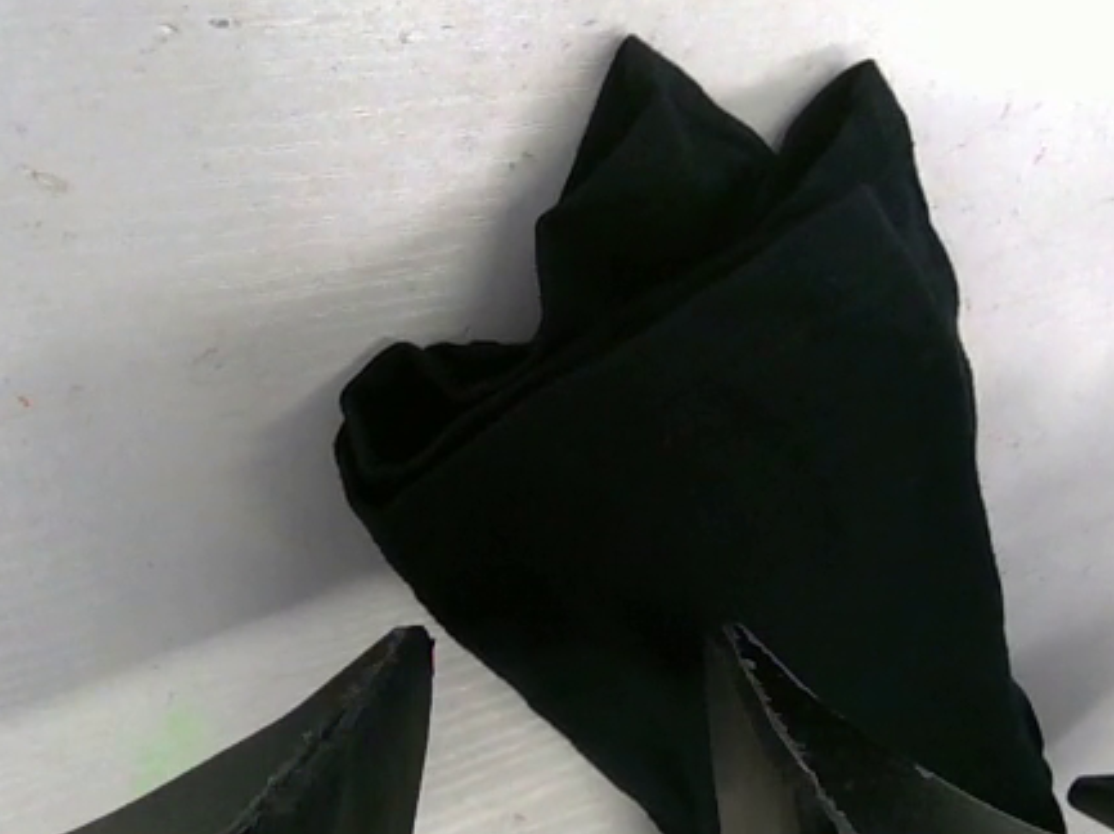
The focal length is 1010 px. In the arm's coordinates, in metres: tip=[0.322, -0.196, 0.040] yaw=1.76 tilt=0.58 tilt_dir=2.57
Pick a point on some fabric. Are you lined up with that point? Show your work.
Fabric: at (726, 436)
Where the gripper would land: (520, 566)
Error right in the image: about 0.037 m
Error up in the image: about 0.018 m
Image right, in the arm's axes = (cos(yaw), sin(yaw)) = (cos(1.76), sin(1.76)) = (-0.188, 0.982)
Image up, in the arm's axes = (-sin(yaw), cos(yaw)) = (-0.982, -0.188)
Move = error right * image right + error up * image up = 0.037 * (-0.188, 0.982) + 0.018 * (-0.982, -0.188) = (-0.025, 0.033) m
New position = tip + move = (0.322, -0.196) + (-0.025, 0.033) = (0.297, -0.163) m
Distance to move = sqrt((-0.025)^2 + 0.033^2) = 0.041 m
Lined up (within 0.02 m)? 0.041 >= 0.02, so no
